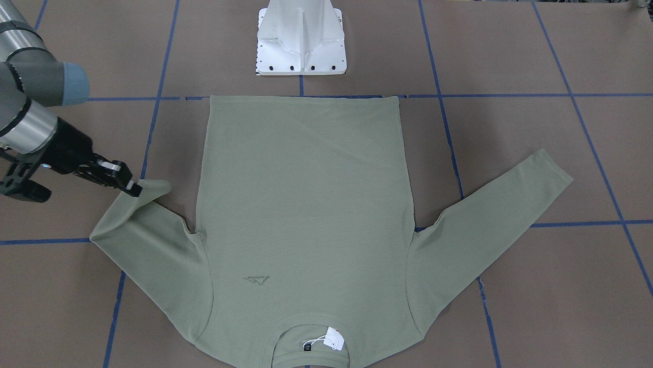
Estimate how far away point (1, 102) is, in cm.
47.4
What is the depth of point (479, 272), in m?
0.81
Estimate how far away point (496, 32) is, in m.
1.14
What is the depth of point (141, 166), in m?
0.89
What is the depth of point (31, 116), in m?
0.49
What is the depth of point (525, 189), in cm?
90.5
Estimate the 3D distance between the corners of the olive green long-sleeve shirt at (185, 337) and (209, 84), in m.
0.66
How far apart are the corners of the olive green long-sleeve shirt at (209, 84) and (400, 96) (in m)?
0.54
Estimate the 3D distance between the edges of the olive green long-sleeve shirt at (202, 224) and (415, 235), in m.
0.50
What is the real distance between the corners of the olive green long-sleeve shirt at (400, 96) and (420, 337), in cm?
62.9
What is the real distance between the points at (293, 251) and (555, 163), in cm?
72.9
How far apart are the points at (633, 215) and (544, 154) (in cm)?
25.7
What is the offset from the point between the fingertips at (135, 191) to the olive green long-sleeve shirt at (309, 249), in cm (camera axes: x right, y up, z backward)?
33.4, -13.4, -12.1
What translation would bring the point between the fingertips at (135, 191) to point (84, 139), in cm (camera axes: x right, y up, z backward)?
-2.1, 8.6, 11.4
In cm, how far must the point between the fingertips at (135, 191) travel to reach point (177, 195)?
16.9
